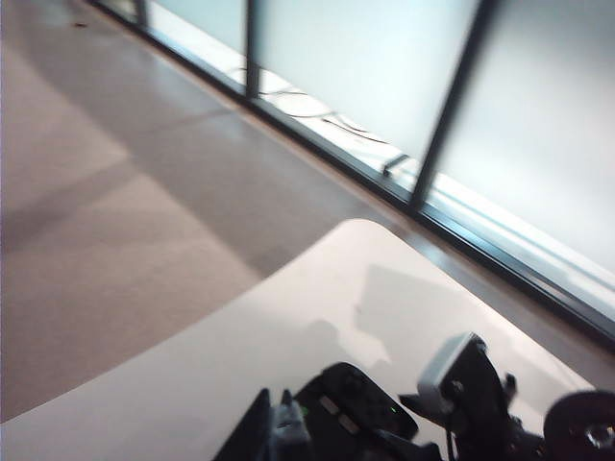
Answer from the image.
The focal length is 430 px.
Of the two, point x=314, y=83 and point x=73, y=237, which is closest to the camera?
=> point x=73, y=237
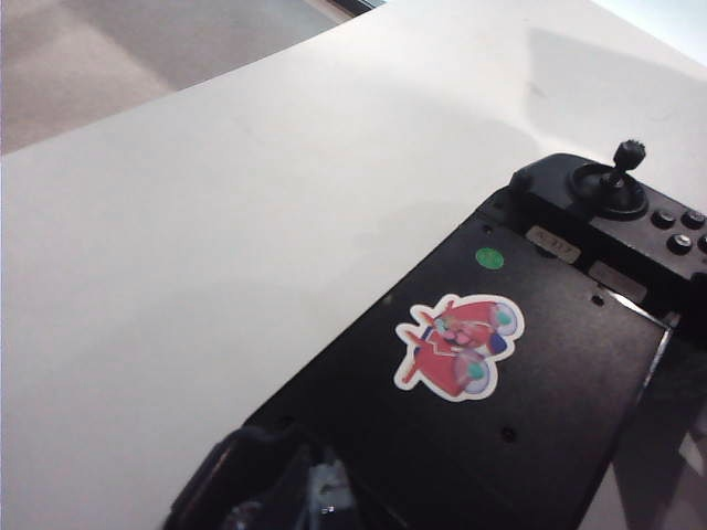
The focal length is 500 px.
Of the two, point x=154, y=363 and point x=595, y=247, which is closest to the camera?
=> point x=154, y=363
